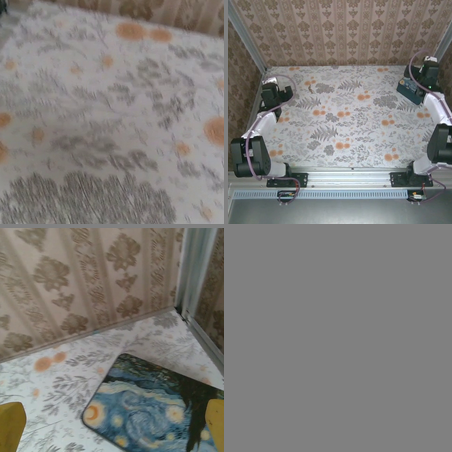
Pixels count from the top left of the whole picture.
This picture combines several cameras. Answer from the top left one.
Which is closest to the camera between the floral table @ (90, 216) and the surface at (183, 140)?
The floral table @ (90, 216)
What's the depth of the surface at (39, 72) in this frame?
358 mm
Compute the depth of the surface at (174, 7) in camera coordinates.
426 mm
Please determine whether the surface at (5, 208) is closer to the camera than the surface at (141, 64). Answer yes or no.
Yes
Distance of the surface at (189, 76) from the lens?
377 mm
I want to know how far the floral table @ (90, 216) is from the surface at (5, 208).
76 mm
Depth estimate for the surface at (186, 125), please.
332 mm
